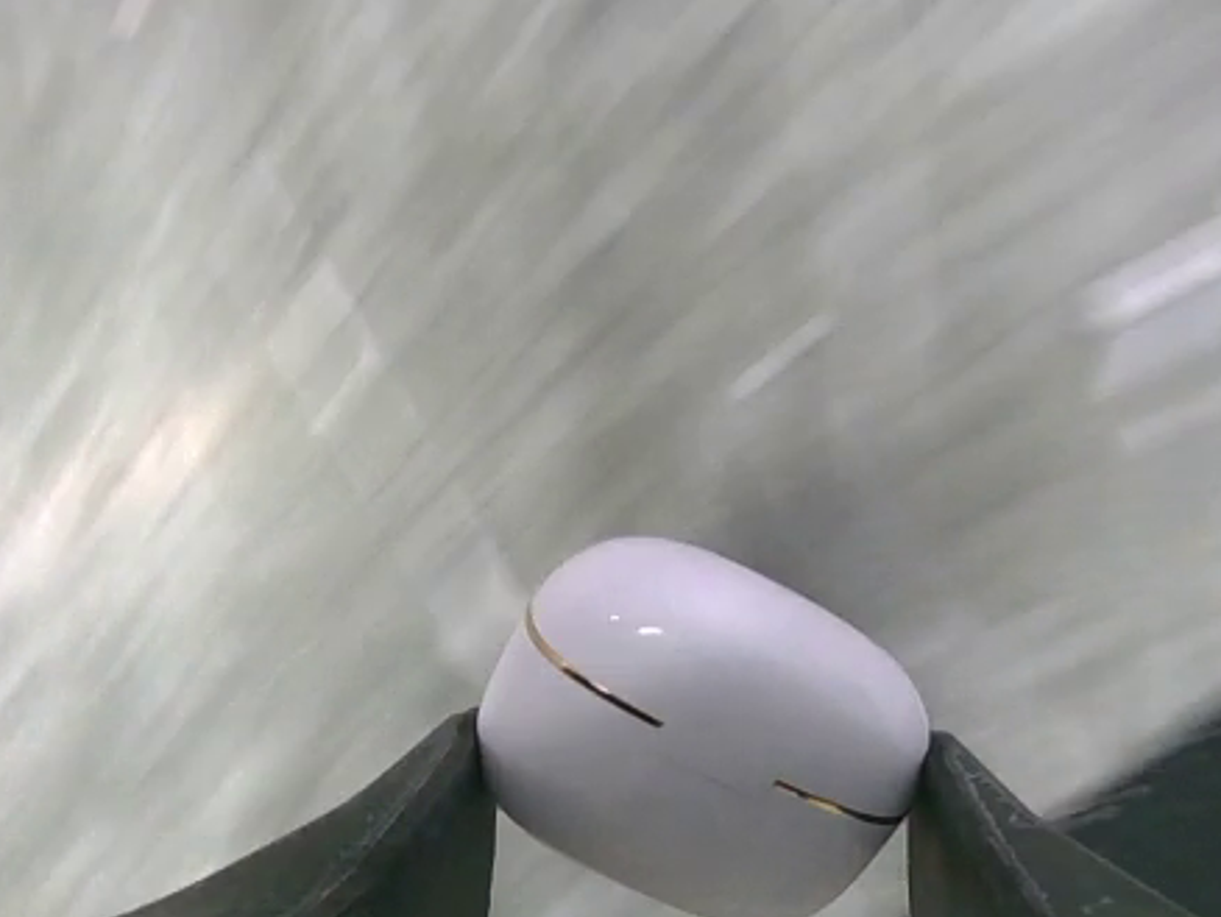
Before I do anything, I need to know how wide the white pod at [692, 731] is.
About 5.2cm.
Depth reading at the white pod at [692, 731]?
About 12.6cm.
